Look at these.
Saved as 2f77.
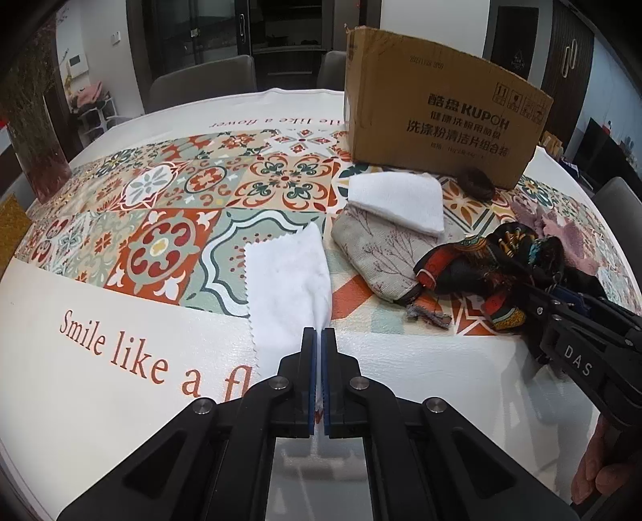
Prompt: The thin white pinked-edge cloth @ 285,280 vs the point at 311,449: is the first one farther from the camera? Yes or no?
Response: yes

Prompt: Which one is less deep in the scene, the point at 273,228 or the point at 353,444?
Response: point at 353,444

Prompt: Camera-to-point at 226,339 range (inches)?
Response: 5.4

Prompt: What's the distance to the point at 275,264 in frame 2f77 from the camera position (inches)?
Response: 6.6

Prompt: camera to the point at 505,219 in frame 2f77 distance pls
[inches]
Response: 8.2

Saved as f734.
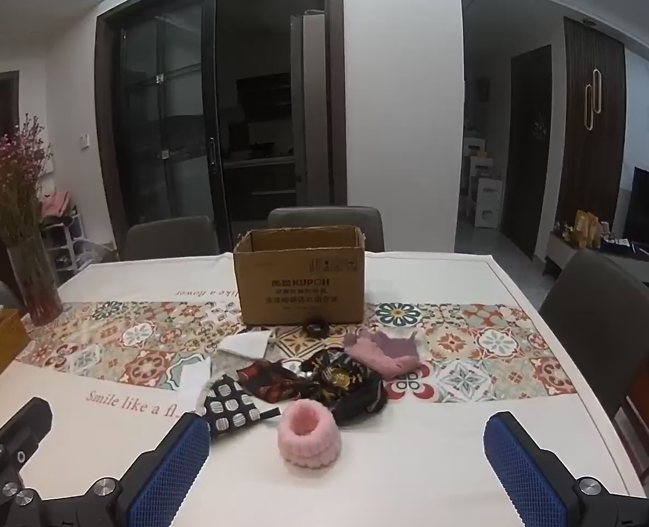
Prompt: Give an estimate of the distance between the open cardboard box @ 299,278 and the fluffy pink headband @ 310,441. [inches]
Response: 12.2

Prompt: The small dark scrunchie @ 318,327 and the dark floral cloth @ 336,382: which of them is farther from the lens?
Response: small dark scrunchie

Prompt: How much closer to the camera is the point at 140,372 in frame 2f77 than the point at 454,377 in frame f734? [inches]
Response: 14.1

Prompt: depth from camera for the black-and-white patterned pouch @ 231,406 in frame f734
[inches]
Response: 16.1

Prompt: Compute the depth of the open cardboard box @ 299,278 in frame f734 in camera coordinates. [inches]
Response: 23.2

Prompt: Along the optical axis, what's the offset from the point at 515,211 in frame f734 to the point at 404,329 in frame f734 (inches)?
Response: -101.2

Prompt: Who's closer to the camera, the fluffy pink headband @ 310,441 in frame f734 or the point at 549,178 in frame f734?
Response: fluffy pink headband @ 310,441 in frame f734

